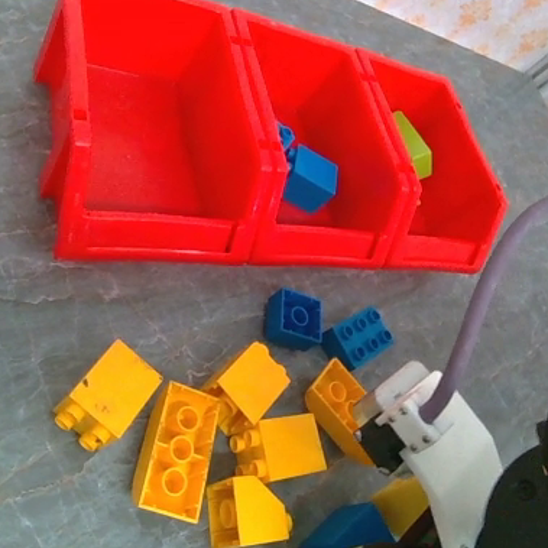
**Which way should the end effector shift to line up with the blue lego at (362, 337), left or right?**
For the blue lego at (362, 337), it's right.

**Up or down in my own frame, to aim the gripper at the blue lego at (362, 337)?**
The gripper should go down.

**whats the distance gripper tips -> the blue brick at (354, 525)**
26cm away.

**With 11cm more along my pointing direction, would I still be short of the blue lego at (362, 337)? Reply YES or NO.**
YES

